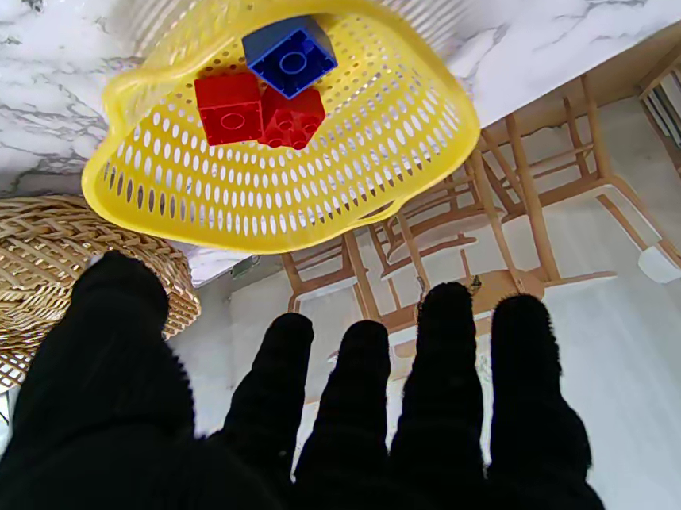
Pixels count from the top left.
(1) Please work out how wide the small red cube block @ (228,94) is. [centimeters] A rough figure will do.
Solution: 3 cm
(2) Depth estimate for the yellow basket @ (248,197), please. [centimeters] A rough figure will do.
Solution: 28 cm
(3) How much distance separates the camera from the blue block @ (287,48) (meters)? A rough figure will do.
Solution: 0.19 m
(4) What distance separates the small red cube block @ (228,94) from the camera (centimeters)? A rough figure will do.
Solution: 22 cm
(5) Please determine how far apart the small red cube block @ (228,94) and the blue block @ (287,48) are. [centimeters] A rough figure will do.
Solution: 4 cm
